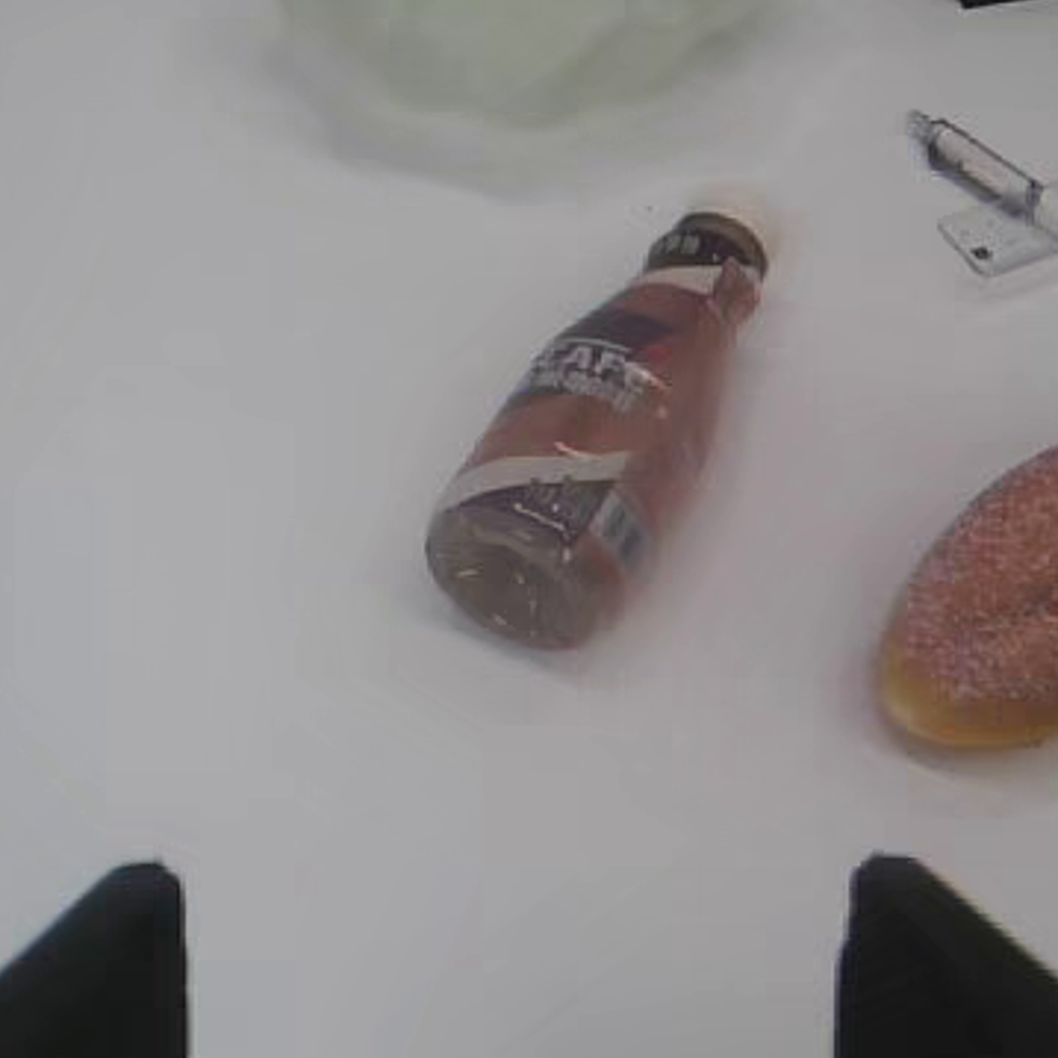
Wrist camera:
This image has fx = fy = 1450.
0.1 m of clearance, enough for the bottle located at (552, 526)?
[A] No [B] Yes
[B] Yes
